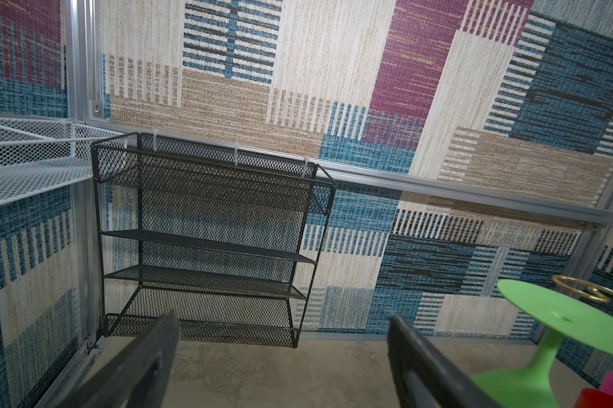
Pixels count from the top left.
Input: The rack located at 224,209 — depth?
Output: About 0.489m from the camera.
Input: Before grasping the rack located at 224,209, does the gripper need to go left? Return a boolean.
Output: True
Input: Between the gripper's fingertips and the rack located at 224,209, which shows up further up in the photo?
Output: In the photo, the rack located at 224,209 appears further up.
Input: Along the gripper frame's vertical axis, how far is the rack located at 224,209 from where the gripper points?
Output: The gripper should go 0.156m down.
